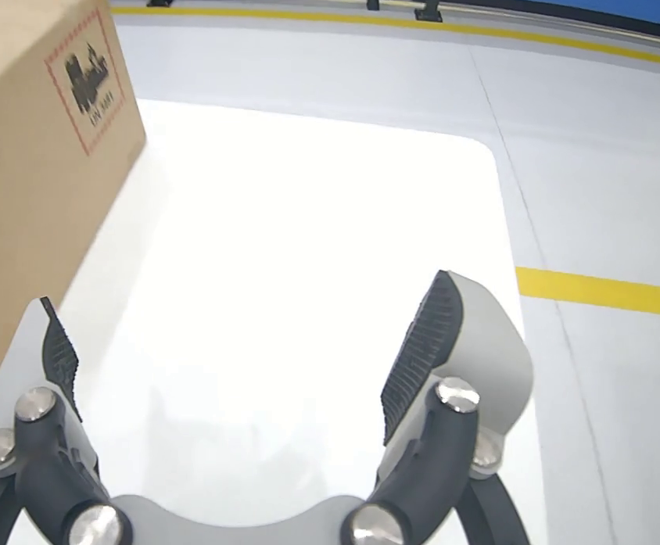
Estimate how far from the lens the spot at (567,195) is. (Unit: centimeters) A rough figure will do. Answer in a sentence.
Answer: The distance from the camera to the spot at (567,195) is 135 centimeters.
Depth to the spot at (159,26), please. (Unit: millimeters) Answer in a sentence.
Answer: Along the camera's viewing axis, the spot at (159,26) is 1717 millimeters out.
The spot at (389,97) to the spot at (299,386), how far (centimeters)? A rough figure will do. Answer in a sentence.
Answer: Between the spot at (389,97) and the spot at (299,386), the distance is 150 centimeters.
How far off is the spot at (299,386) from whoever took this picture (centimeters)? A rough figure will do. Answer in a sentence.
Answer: The spot at (299,386) lies at roughly 29 centimeters from the camera.
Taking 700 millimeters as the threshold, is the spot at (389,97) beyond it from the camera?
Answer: yes
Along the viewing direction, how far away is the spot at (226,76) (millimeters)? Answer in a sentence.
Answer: Measured from the camera, the spot at (226,76) is 1524 millimeters away.
